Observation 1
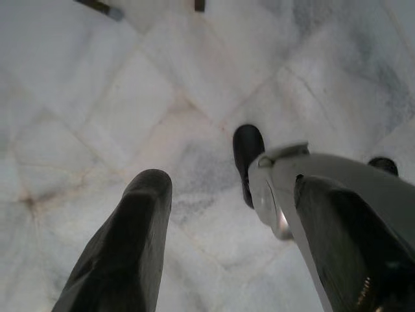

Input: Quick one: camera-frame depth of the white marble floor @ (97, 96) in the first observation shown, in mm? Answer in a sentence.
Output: It's 620 mm away.
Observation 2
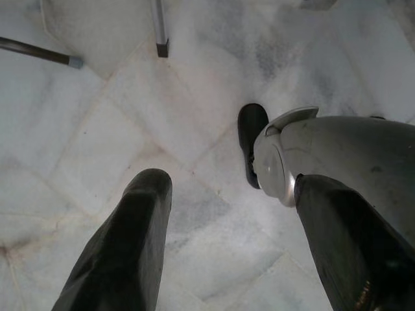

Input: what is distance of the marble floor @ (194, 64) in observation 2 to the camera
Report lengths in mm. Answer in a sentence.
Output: The depth is 582 mm.
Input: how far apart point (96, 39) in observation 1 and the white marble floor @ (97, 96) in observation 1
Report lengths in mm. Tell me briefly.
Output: Around 132 mm.
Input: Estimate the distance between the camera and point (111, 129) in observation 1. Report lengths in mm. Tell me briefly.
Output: Maybe 626 mm.
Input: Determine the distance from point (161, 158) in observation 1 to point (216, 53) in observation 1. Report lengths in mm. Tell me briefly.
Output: About 274 mm apart.
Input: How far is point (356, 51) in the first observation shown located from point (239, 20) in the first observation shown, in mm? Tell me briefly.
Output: approx 270 mm
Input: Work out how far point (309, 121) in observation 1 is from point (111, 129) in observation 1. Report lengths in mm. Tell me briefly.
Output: Best guess: 465 mm.
